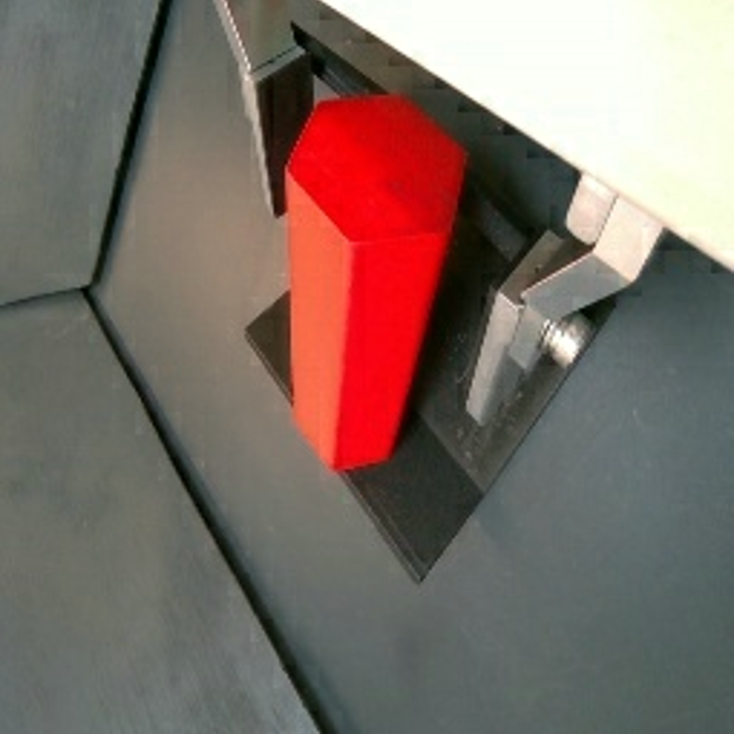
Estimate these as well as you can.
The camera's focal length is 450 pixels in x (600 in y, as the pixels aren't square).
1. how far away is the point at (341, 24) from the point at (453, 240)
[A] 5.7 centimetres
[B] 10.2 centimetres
B
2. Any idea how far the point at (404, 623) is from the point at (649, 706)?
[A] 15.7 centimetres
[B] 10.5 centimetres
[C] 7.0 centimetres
B
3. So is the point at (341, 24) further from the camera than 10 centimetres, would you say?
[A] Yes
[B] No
A
